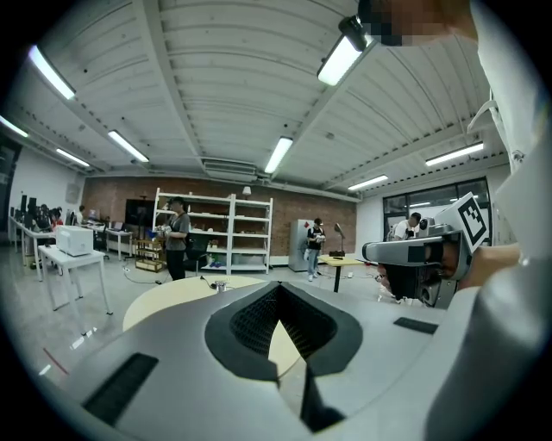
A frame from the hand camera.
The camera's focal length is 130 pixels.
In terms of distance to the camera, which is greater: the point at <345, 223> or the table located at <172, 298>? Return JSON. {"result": "point at <345, 223>"}
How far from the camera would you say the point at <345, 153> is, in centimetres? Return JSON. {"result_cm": 244.8}
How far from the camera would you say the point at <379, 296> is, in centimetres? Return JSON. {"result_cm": 191.1}
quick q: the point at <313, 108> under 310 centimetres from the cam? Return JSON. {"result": true}
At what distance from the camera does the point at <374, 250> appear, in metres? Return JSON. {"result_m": 0.139}
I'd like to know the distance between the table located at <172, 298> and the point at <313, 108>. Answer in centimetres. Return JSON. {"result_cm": 244.1}
